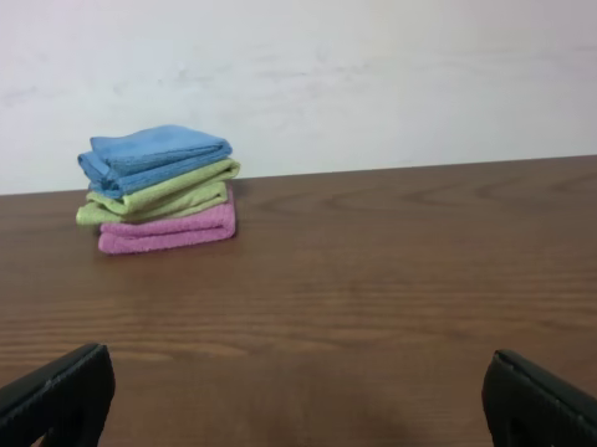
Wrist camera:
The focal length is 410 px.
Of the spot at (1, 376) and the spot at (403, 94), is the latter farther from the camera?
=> yes
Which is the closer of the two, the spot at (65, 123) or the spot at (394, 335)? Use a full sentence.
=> Out of the spot at (65, 123) and the spot at (394, 335), closest to the camera is the spot at (394, 335).
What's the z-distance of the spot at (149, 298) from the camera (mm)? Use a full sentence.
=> The camera's distance to the spot at (149, 298) comes out to 391 mm.
